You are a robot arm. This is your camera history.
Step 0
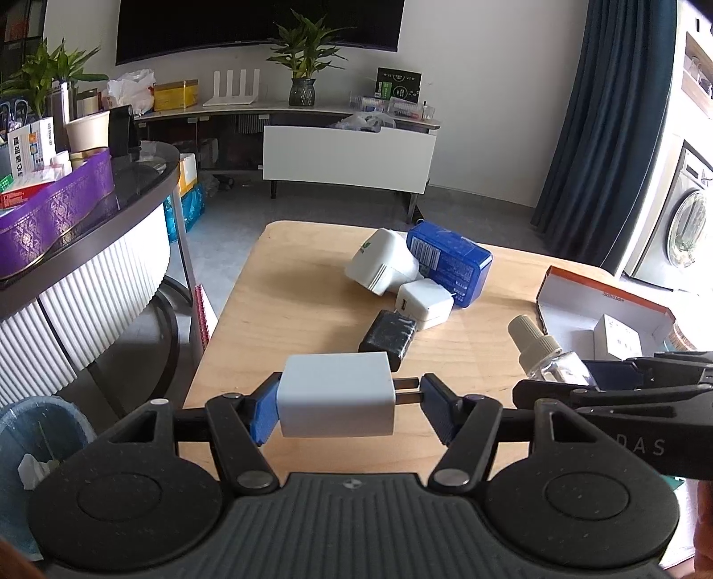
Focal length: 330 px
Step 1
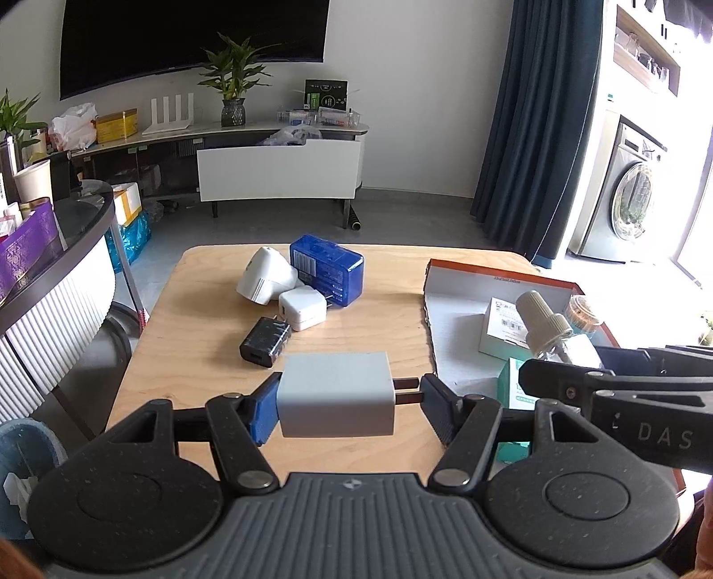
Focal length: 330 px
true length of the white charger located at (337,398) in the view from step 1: 2.2 inches
